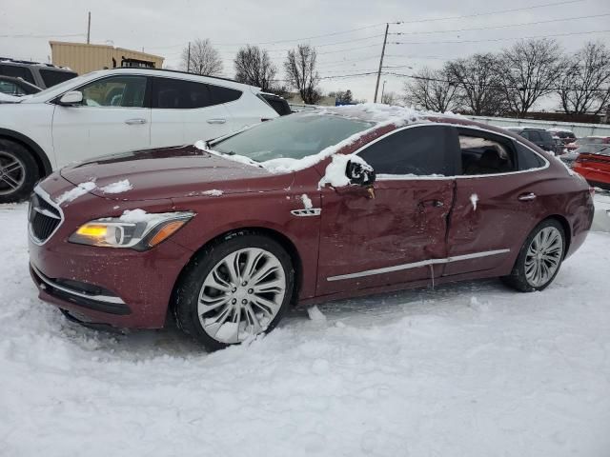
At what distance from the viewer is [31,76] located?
11562mm

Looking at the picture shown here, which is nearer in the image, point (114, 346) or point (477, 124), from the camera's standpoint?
point (114, 346)

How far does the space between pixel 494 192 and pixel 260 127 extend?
202cm

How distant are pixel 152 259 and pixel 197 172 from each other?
0.67m

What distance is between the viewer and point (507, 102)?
6612cm

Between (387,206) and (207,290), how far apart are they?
134 centimetres

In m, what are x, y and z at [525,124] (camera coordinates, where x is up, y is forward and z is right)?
(8.17, 38.88, 17.27)

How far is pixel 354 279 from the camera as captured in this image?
3.38 m

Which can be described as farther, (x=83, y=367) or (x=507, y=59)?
(x=507, y=59)

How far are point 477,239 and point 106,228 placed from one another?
2734 millimetres

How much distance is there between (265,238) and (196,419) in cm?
107

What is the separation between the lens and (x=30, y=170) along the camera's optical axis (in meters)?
5.64

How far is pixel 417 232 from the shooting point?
3561 mm

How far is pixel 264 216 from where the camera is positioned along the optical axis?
2.87 m

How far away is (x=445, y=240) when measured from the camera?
3725mm

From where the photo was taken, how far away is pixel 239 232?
2842 mm

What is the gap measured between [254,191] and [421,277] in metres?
1.55

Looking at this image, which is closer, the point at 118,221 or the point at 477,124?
the point at 118,221

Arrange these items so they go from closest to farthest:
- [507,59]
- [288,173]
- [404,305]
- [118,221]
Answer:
1. [118,221]
2. [288,173]
3. [404,305]
4. [507,59]

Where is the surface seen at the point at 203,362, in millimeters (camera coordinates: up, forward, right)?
(-763, 2830, -578)

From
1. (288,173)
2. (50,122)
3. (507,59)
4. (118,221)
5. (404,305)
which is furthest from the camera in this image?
(507,59)

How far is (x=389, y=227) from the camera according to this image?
11.2 ft

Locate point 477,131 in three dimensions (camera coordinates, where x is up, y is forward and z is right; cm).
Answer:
(80, 411, 143)
